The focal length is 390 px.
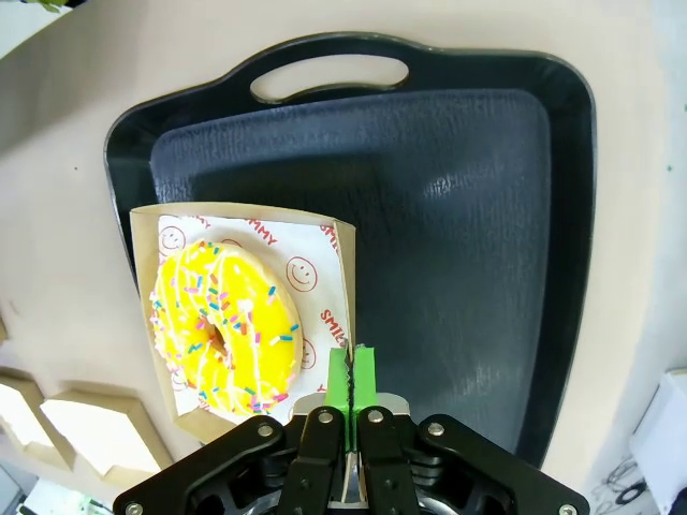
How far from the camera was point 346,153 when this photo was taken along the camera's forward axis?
0.215 metres

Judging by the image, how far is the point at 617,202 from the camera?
0.693 ft

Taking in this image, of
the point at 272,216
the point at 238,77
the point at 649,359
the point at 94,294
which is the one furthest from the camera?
the point at 649,359

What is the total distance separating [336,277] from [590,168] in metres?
0.152

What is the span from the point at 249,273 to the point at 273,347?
0.034 metres

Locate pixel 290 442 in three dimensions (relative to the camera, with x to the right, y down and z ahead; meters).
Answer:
(-0.015, 0.048, 0.099)

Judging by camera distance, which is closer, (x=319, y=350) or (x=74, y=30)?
(x=319, y=350)

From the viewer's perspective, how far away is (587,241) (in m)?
0.195

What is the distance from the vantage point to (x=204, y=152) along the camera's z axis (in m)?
0.222

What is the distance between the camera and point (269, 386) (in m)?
0.170

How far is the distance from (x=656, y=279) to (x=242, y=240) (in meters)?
0.289

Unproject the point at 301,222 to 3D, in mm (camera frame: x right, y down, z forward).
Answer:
(-17, -18, 155)

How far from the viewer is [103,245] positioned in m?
0.261

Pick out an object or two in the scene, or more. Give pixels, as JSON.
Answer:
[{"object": "yellow-glazed donut", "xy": [225, 323]}]

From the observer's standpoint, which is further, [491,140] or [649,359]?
[649,359]

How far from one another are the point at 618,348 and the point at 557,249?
12.0 centimetres

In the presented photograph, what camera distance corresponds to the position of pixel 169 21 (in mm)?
194

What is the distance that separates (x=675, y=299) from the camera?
1115 millimetres
